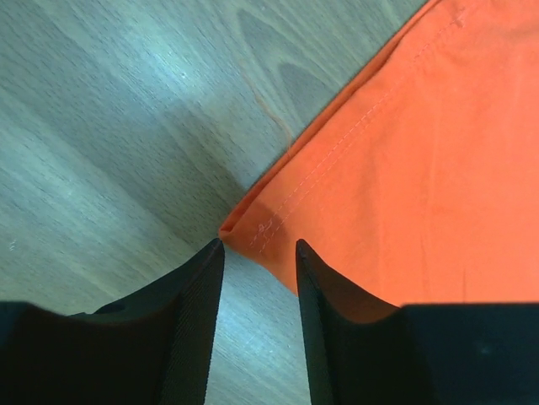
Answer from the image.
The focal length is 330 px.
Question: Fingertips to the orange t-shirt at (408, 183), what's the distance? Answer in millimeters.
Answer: 90

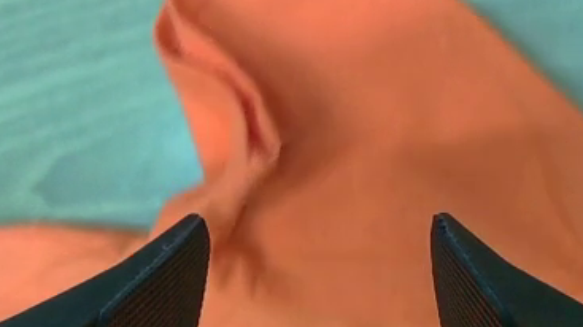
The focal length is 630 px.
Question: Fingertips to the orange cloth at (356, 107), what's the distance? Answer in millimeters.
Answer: 84

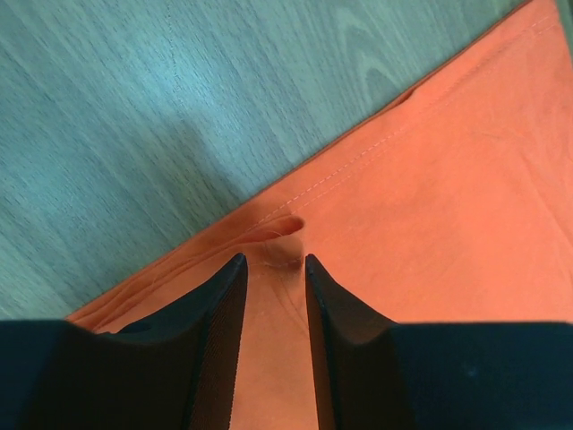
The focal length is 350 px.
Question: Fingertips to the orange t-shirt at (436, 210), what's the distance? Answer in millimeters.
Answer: 105

